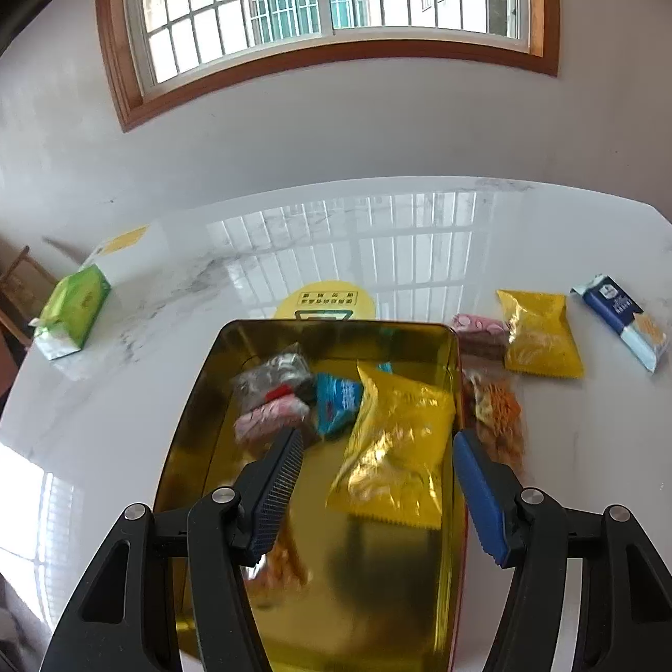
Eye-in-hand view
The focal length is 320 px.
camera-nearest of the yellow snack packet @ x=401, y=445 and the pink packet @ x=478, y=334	The yellow snack packet.
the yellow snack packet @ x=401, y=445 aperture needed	0.059 m.
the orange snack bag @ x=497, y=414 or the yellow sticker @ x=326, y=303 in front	The orange snack bag.
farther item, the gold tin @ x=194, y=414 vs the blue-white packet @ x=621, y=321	The blue-white packet.
